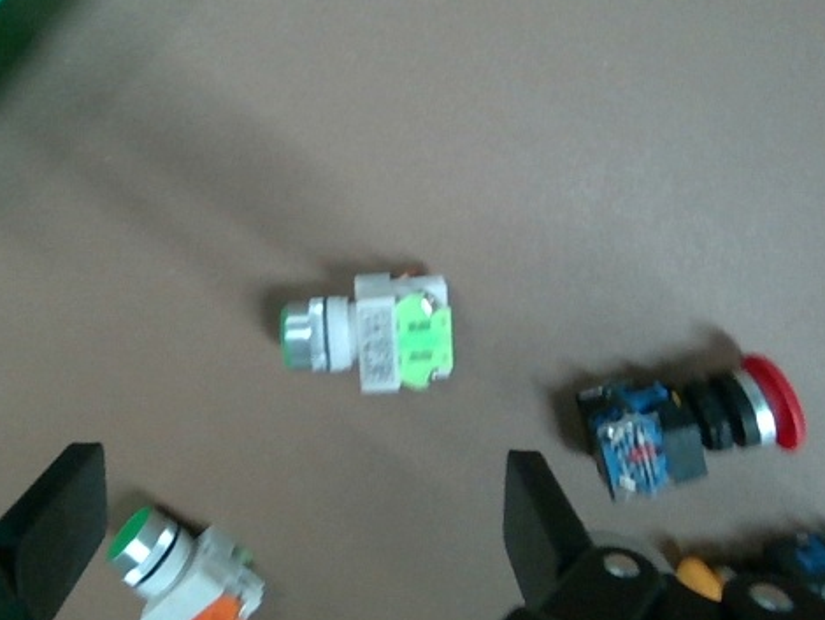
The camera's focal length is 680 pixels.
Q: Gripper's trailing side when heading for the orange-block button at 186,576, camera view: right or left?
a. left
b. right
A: b.
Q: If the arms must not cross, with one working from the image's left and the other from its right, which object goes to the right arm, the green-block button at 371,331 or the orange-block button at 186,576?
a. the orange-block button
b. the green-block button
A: b.
